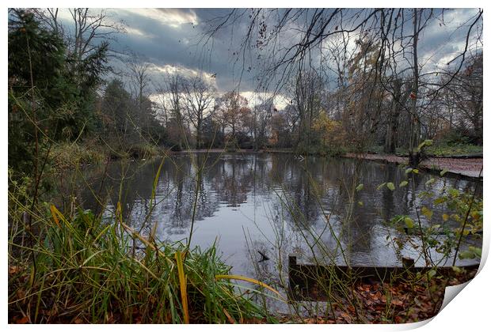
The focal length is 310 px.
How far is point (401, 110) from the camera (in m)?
2.075
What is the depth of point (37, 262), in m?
1.648
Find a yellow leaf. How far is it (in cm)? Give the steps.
Location: (182, 285)
Edge pixels: (178, 251), (187, 323)
Apparent size = √((187 − 178)² + (323 − 251)²) = 73 px
True size ≈ 35.0 cm
Distance = focal length × true size / apparent size = 310 × 35.0 / 73 = 148.6 cm
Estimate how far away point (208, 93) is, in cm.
212.4
